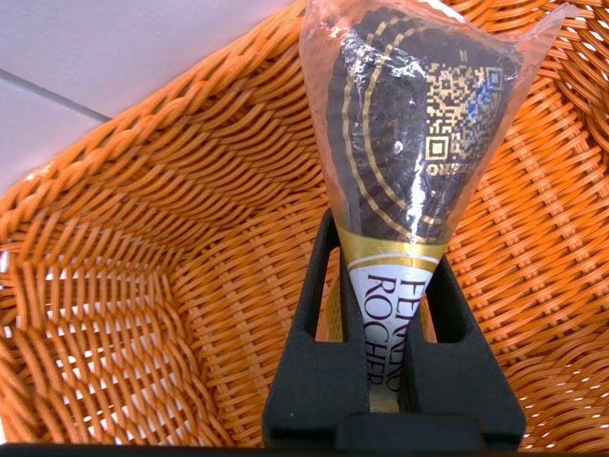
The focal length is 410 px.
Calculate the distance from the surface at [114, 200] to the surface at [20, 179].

~35mm.

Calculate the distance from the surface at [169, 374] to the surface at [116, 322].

~37mm.

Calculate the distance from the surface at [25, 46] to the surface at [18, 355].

~118mm.

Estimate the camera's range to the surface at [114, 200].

~184mm.

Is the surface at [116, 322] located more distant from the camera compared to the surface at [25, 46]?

Yes.

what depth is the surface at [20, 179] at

~175mm.

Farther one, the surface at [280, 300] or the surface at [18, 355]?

The surface at [280, 300].

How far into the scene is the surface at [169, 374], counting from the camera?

~213mm.

